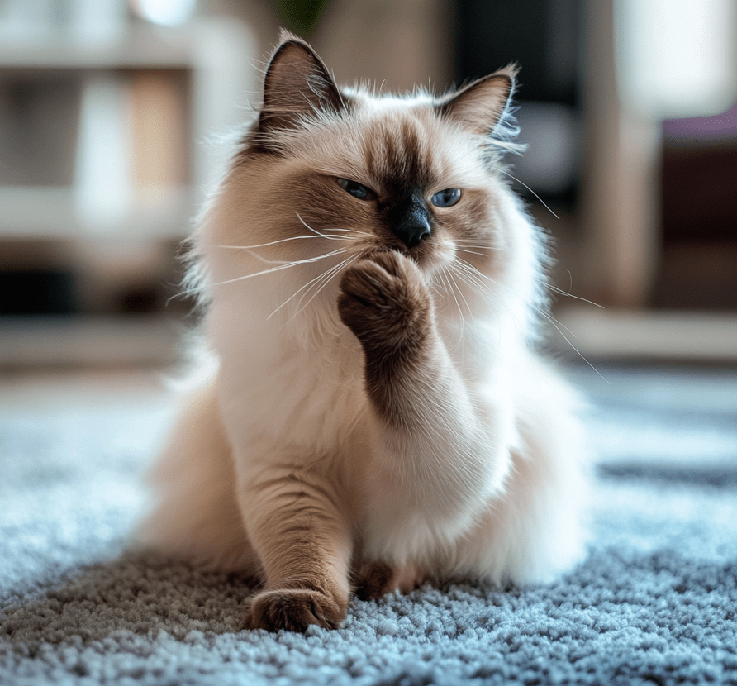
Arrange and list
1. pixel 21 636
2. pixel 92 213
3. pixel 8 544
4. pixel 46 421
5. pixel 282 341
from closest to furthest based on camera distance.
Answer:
pixel 21 636, pixel 282 341, pixel 8 544, pixel 46 421, pixel 92 213

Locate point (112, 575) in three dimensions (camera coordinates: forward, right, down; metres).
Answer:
(1.06, -0.38, 0.34)

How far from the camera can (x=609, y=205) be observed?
4577mm

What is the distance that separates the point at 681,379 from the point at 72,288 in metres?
3.32

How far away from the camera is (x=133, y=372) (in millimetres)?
3876

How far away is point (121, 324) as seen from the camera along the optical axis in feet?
13.5

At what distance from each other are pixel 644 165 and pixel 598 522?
11.8 ft

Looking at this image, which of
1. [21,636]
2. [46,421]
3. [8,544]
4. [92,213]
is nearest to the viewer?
[21,636]

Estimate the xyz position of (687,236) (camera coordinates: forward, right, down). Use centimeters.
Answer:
(393, 174, -58)

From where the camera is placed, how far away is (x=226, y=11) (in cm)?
447

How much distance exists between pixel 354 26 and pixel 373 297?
4.21 m

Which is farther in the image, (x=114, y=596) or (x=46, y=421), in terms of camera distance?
(x=46, y=421)

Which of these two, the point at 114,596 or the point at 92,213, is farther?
the point at 92,213

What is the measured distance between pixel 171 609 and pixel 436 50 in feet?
14.1

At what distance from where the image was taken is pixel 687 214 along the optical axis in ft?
12.8

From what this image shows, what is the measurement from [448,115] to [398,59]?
12.2 feet

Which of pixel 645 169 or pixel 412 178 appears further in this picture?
pixel 645 169

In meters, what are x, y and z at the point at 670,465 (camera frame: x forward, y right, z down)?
(1.84, 0.77, 0.31)

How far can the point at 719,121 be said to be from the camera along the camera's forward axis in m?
4.15

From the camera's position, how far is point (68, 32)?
407 centimetres

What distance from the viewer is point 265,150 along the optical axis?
1072 millimetres

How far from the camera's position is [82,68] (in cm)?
408

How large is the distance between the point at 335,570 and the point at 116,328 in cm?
347
